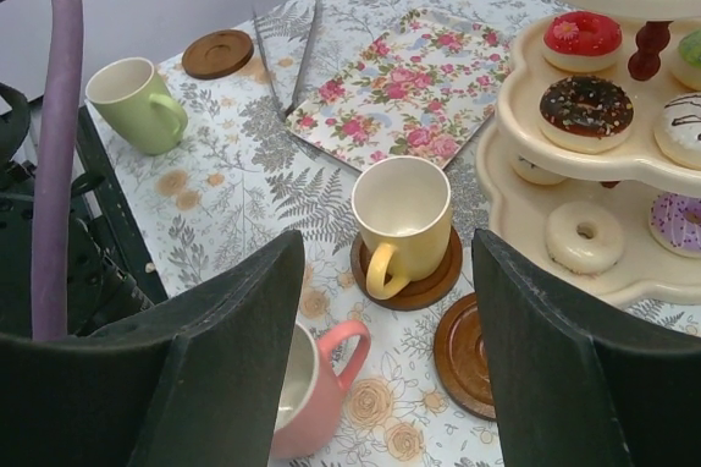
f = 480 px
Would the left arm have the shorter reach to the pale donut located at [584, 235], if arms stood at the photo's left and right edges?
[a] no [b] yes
a
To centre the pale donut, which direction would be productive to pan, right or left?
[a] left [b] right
b
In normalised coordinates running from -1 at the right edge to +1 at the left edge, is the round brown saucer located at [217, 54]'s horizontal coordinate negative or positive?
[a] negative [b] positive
b
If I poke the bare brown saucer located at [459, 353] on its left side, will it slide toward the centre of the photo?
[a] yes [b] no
b
